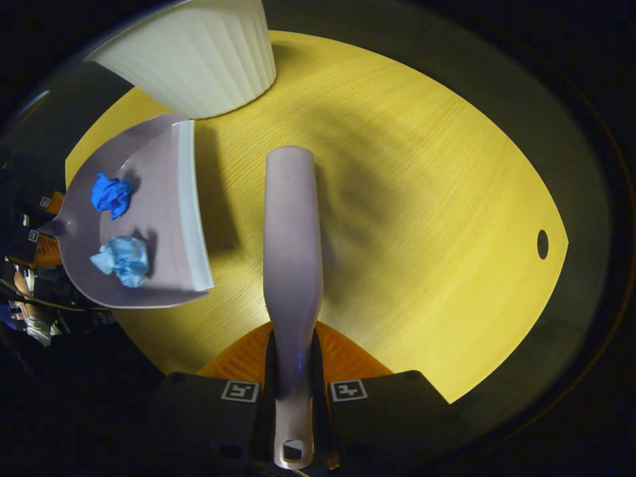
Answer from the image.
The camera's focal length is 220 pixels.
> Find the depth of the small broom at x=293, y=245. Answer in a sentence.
The camera depth at the small broom at x=293, y=245 is 3.9 inches.
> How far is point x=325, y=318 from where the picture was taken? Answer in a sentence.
The distance between the lens and point x=325, y=318 is 6.5 inches.
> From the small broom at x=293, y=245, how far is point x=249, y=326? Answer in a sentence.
Measured point to point, the small broom at x=293, y=245 and point x=249, y=326 are 4.8 inches apart.
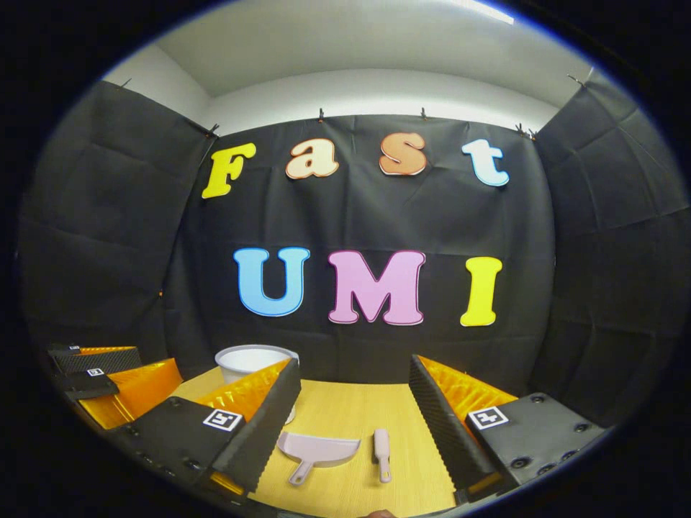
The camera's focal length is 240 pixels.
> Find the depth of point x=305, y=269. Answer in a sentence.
The camera depth at point x=305, y=269 is 23.2 inches.
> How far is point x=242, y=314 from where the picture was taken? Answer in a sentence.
The distance between the lens and point x=242, y=314 is 24.4 inches.
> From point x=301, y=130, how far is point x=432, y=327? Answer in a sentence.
Measured point to point, point x=301, y=130 and point x=432, y=327 are 30.1 inches apart.
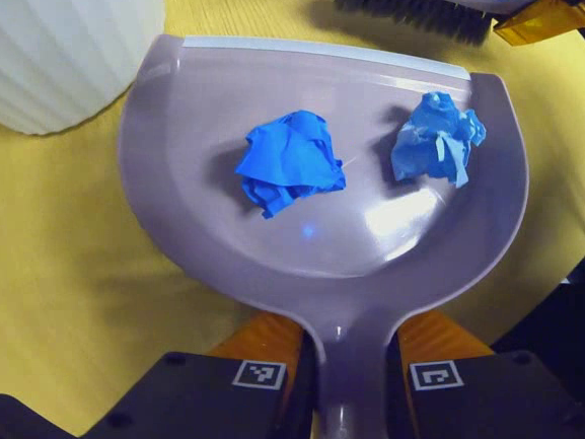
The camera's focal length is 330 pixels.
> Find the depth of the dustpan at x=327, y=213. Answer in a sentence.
The camera depth at the dustpan at x=327, y=213 is 5.9 inches.
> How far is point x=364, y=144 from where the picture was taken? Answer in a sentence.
The distance between the lens and point x=364, y=144 is 5.9 inches.
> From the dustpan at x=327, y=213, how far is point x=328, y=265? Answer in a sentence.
Measured point to point, the dustpan at x=327, y=213 and point x=328, y=265 are 1.1 inches apart.
